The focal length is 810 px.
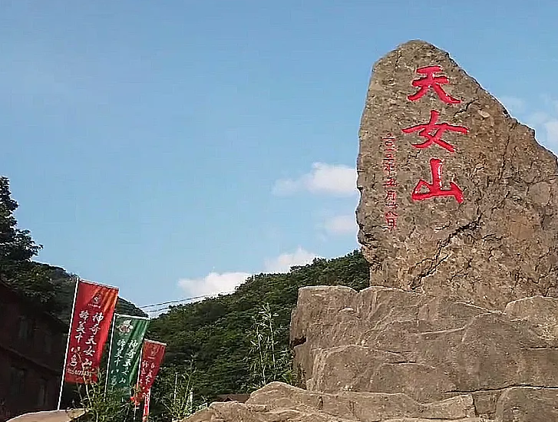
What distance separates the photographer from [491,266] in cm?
689

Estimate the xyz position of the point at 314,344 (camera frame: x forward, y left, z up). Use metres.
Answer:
(6.65, -0.29, -1.10)

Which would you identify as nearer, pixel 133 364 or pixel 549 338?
pixel 549 338

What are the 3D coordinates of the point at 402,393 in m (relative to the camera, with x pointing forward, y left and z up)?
(5.24, -0.81, -1.20)

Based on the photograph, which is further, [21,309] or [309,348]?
[21,309]

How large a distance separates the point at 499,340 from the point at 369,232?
182cm

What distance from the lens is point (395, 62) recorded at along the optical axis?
7.62 meters

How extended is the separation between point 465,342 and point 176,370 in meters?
11.9

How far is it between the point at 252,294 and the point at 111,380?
34.4ft

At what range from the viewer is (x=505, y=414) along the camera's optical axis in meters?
4.93

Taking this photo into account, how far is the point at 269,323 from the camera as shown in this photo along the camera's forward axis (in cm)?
1079

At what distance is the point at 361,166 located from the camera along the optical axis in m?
7.31

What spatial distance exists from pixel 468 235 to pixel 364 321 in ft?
4.25

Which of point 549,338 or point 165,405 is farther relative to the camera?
point 165,405

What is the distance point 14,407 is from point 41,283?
14.2ft

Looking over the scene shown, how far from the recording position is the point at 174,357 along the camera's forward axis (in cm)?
1847

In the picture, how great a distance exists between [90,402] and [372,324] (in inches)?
140

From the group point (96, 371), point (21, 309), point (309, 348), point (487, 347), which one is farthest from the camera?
point (21, 309)

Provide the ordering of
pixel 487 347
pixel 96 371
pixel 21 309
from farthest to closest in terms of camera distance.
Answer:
pixel 21 309 > pixel 96 371 > pixel 487 347

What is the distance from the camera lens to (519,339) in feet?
18.6

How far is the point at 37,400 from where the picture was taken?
17.6 meters

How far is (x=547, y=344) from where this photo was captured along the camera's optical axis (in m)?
5.69

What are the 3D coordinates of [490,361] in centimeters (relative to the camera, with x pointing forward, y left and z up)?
(558, -147, -105)
